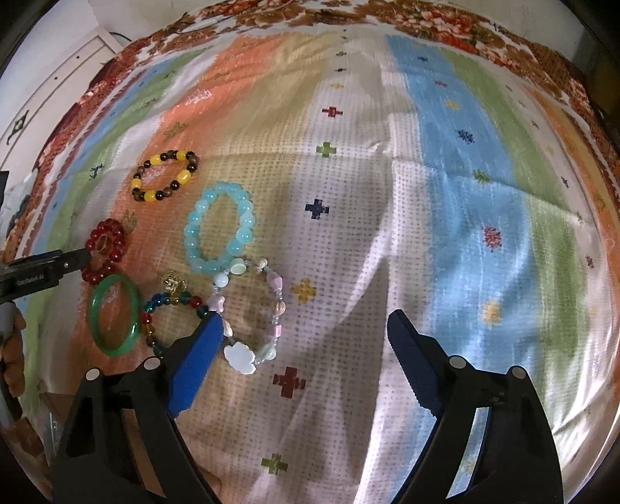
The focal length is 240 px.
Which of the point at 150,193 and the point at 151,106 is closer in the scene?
the point at 150,193

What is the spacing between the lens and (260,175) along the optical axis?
18.2 centimetres

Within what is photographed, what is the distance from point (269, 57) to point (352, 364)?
16.46 inches

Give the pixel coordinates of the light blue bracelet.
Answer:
[218, 232]

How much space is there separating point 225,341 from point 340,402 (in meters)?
0.080

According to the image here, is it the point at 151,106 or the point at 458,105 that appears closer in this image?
the point at 458,105

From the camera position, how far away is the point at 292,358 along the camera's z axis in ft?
0.433

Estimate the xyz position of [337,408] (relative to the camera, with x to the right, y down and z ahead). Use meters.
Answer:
(0.016, 0.089, 0.116)

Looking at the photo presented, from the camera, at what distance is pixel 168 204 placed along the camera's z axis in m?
0.186

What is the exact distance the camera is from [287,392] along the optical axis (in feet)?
0.405

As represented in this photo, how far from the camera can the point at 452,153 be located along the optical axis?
17.5cm

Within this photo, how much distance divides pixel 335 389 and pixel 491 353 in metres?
0.112

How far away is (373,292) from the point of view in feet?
0.465

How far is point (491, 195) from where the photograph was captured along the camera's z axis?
0.159m

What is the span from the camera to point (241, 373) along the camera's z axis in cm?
13.1

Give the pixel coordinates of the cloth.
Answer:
(445,193)

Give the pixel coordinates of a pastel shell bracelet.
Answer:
(252,310)

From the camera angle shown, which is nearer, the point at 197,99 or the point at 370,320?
the point at 370,320

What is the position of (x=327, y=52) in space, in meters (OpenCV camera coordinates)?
(0.028, -0.313, 0.272)

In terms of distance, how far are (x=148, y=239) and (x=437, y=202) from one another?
0.787 feet
